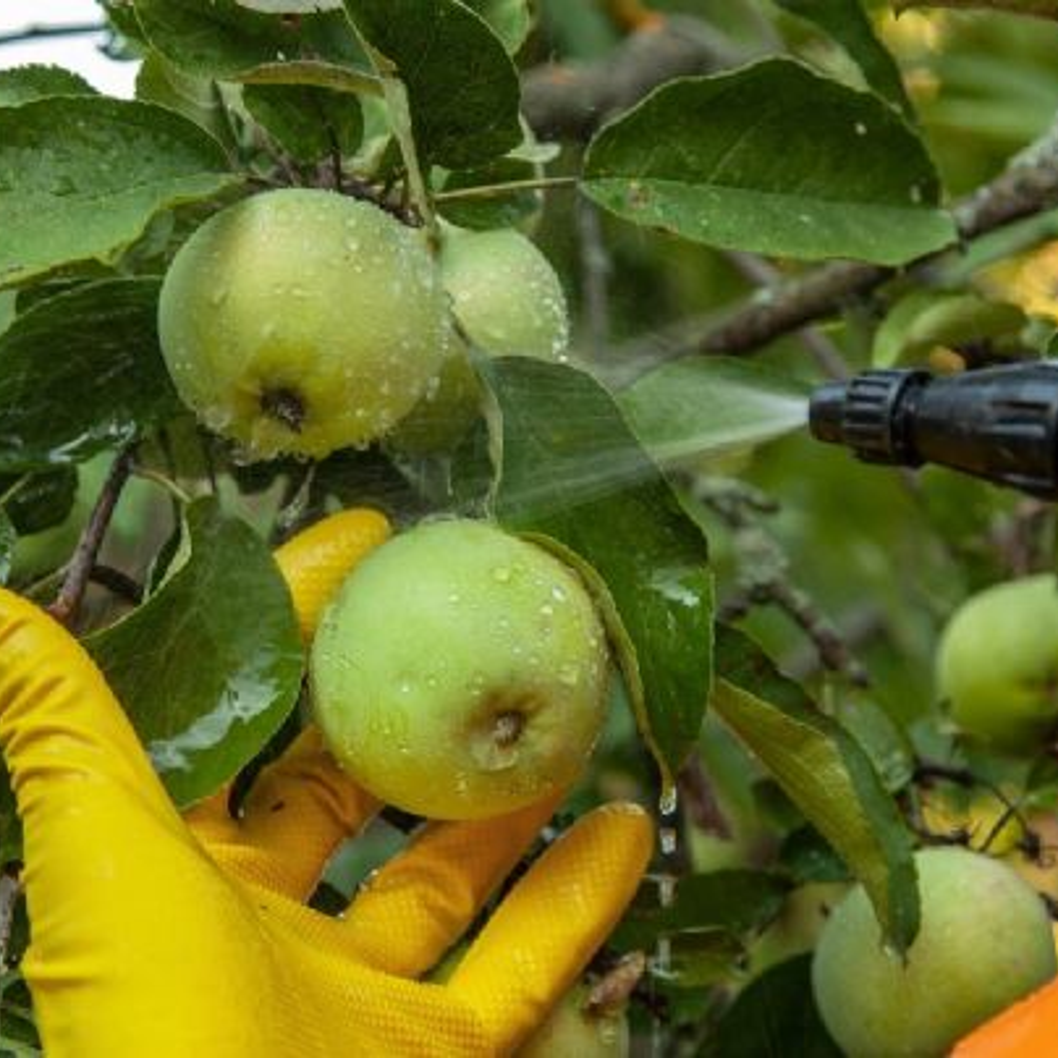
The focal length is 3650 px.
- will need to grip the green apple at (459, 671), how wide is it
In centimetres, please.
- 6.3 centimetres
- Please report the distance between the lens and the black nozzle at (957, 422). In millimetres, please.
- 700 millimetres
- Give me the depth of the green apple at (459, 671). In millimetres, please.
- 767 millimetres
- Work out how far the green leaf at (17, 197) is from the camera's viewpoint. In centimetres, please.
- 80.3 centimetres
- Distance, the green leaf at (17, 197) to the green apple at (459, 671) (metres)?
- 0.148 metres
